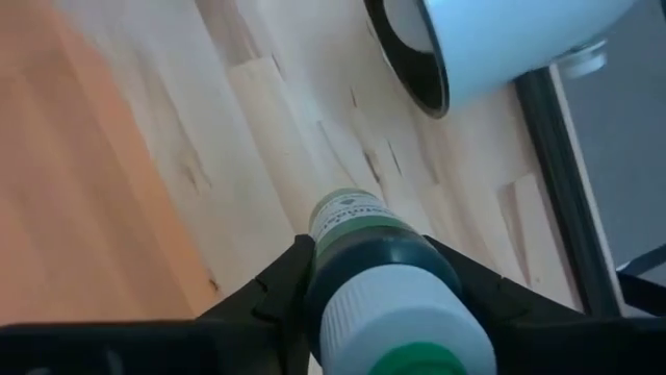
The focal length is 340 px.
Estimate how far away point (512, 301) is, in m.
0.06
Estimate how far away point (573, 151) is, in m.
0.29
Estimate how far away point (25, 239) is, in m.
0.24
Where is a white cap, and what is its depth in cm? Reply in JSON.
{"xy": [393, 308], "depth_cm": 5.8}
